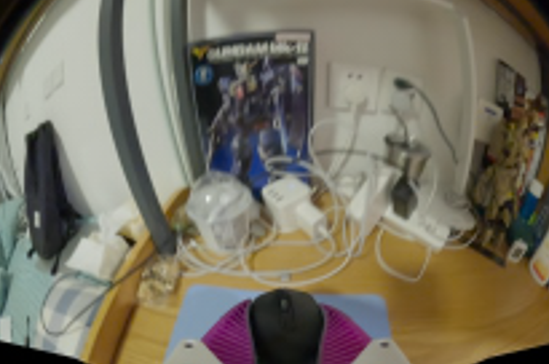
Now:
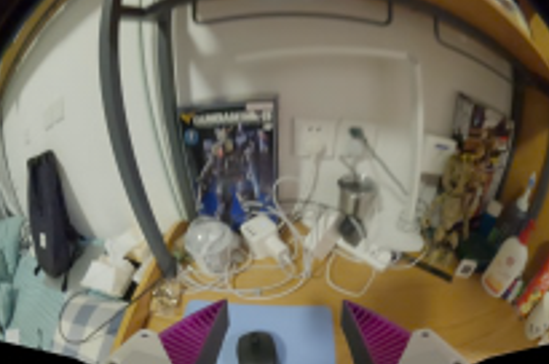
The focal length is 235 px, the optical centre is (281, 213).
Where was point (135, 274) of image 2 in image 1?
[128, 253]
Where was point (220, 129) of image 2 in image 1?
[241, 64]
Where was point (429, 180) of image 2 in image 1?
[478, 149]
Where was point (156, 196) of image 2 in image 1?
[155, 158]
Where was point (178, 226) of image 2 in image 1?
[181, 193]
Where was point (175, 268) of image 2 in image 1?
[174, 244]
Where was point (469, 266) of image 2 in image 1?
[521, 249]
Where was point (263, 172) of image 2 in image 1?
[295, 119]
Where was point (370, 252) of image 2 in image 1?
[425, 227]
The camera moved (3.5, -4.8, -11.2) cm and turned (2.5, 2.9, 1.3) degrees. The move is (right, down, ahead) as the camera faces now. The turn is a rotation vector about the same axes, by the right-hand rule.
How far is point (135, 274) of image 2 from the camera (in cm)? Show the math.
In image 1: (128, 253)
Lens distortion: too large to triangulate
Depth by eye: about 52.7 cm
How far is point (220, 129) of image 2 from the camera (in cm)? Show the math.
In image 1: (241, 64)
Lens distortion: too large to triangulate
Depth by eye: about 40.4 cm
